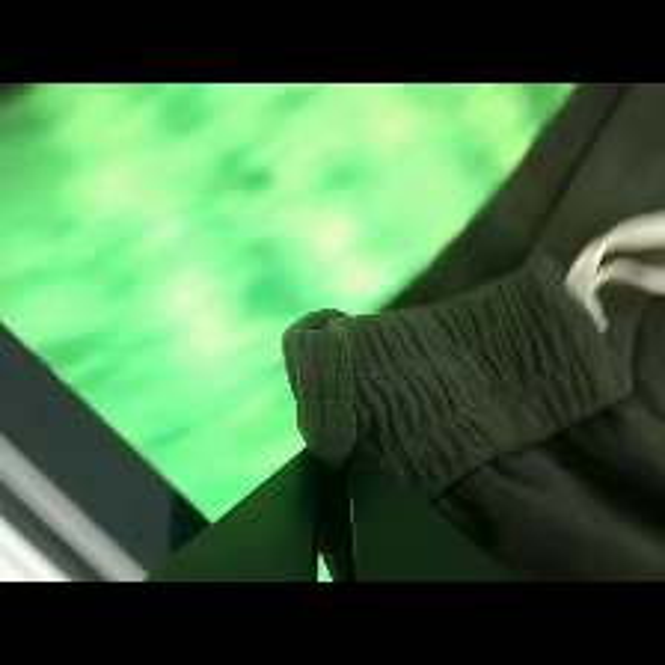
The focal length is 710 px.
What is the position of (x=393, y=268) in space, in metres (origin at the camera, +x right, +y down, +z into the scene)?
(0.036, -0.033, 0.310)

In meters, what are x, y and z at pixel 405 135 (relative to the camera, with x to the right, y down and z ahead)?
(0.042, -0.094, 0.320)

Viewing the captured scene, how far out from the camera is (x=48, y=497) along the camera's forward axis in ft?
0.961

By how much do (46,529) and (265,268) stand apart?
0.463ft

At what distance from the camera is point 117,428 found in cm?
29.7

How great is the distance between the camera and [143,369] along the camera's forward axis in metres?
0.300

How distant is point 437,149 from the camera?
0.320m

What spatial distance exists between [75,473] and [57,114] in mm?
158

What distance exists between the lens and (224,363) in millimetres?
301

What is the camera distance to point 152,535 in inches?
11.46

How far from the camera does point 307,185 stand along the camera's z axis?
31.5 centimetres

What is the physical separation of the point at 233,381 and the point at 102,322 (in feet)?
0.201

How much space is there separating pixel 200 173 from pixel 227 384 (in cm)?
9.4

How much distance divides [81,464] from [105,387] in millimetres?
33

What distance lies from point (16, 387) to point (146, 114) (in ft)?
0.434

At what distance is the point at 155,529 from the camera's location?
0.956 ft

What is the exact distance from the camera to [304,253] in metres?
0.310

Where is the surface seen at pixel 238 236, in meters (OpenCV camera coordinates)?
(-0.031, -0.047, 0.311)
